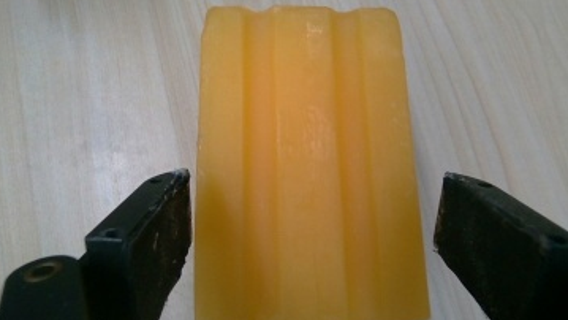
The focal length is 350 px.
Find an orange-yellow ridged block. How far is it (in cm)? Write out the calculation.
Location: (309, 255)
Opposite edges: (198, 175), (413, 175)
Size in the image = 413 − 198 = 215 px
Physical size ≈ 6.8 cm
Distance = focal length × physical size ÷ size in the image = 350 × 6.8 ÷ 215 = 11.1 cm
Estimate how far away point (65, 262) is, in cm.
6.4
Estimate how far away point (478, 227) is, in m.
0.08
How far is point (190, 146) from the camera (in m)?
0.20
